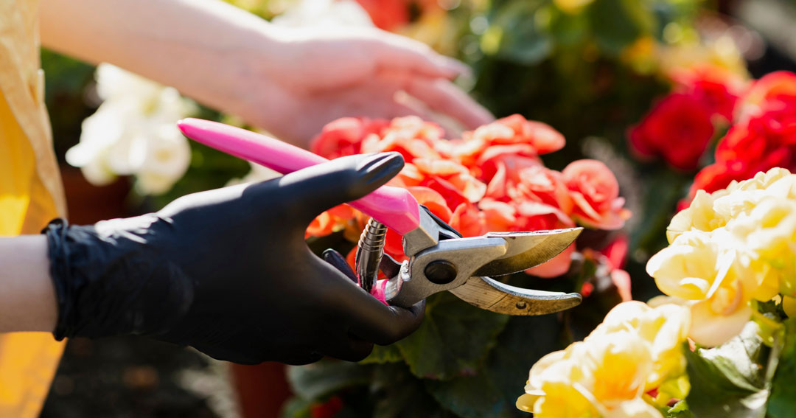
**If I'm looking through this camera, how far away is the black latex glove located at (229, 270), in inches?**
17.2 in

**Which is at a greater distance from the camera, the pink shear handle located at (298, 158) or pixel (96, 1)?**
Pixel (96, 1)

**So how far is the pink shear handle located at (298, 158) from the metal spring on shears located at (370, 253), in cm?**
5.9 cm

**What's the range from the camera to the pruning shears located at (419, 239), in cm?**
46.8 cm

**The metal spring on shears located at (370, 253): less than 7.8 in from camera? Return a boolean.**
False

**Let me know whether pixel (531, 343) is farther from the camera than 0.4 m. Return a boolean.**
True

